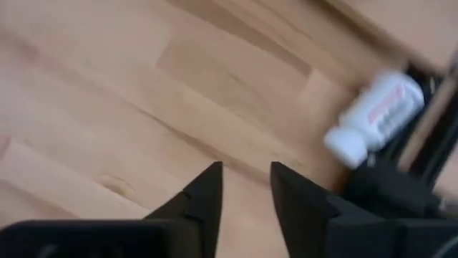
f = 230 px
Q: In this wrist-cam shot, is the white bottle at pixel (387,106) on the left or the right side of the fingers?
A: Right.
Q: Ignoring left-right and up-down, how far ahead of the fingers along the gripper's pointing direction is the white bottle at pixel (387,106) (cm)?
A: ~12.1cm.
